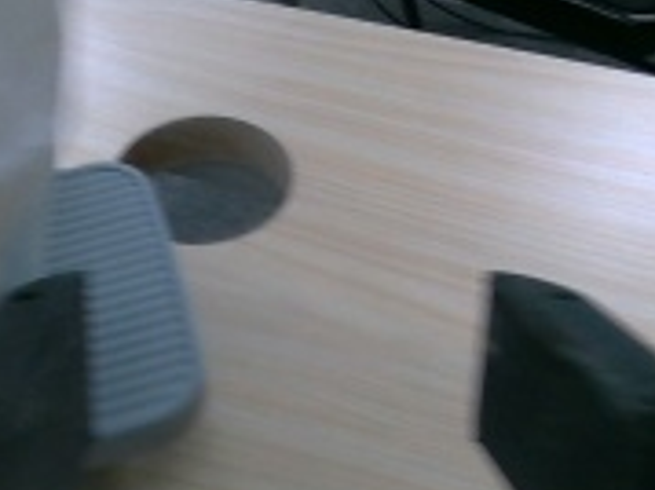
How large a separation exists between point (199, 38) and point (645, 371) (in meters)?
0.20

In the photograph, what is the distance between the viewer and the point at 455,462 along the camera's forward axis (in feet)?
0.53

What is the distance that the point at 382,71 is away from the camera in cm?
24.1

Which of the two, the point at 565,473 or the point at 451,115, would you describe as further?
the point at 451,115

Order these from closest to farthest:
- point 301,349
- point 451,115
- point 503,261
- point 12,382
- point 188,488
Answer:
point 12,382 < point 188,488 < point 301,349 < point 503,261 < point 451,115

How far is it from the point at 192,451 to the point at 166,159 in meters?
0.09

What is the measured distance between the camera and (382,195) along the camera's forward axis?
8.20 inches

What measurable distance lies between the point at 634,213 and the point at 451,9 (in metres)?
1.18

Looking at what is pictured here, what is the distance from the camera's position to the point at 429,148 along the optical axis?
0.22 m

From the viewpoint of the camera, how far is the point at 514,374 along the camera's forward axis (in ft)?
0.31

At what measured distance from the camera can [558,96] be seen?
0.783ft

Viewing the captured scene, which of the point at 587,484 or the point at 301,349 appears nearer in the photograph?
the point at 587,484

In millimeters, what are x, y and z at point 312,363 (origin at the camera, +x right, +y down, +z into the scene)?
(-4, 26, 173)

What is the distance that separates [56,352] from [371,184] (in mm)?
139

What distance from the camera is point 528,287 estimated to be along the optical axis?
9.9 cm

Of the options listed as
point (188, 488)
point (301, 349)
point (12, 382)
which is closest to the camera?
point (12, 382)

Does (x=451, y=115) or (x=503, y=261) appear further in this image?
(x=451, y=115)

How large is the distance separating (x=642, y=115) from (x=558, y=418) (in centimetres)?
17.1

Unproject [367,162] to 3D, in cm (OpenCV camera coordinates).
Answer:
(1.0, -2.2, 21.6)

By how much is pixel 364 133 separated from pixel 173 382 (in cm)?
11.0

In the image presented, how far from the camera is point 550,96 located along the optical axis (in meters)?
0.24

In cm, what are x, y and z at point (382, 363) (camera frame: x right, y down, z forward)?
(1.1, 2.6, 17.5)

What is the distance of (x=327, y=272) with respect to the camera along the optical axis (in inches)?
7.51
